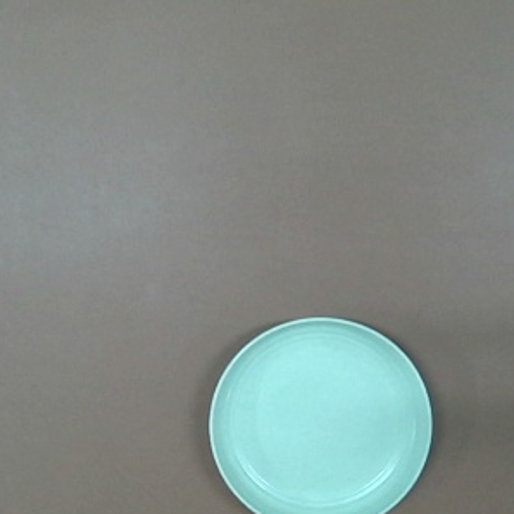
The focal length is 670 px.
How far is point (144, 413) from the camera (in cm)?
63.2
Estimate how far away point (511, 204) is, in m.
0.60
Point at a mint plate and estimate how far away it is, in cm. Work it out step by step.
Position in the image: (319, 425)
Edges: (209, 426), (433, 426)
Span in the image = 433 - 209 = 224 px
True span: about 20.2 cm
Distance = focal length * true span / span in the image = 670 * 20.2 / 224 = 60.4 cm
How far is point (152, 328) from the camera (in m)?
0.62
